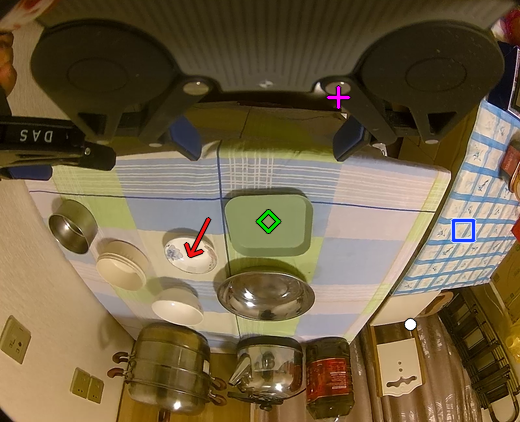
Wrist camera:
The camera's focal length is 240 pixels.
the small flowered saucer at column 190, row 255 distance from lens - 0.464 metres
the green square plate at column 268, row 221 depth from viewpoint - 0.406 metres
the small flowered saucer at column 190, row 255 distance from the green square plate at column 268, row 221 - 0.179 metres
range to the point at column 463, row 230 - 0.790 metres
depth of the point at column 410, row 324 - 1.468 metres
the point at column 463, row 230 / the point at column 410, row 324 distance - 1.053 metres
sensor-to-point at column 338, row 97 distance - 0.063 metres
